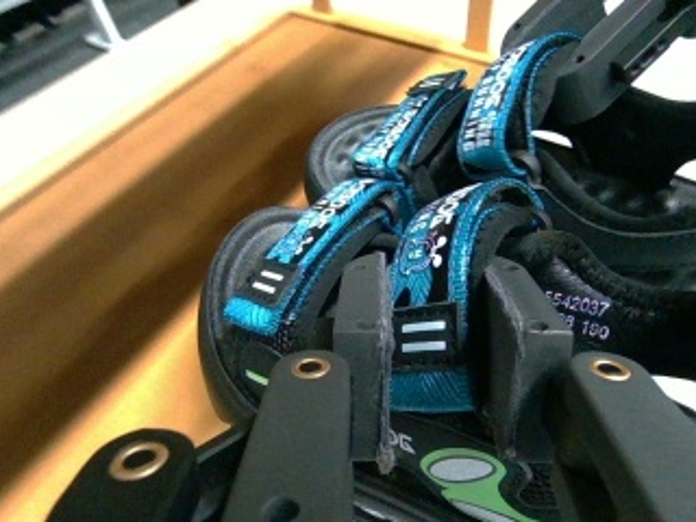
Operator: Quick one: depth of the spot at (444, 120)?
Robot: approx. 0.148 m
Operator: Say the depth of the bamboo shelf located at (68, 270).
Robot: approx. 0.252 m
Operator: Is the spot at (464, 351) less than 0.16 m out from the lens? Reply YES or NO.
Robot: YES
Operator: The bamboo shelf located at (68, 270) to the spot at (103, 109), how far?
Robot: approx. 0.140 m
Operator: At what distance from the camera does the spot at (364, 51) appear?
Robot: approx. 0.355 m
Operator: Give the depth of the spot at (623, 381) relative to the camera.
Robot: approx. 0.061 m
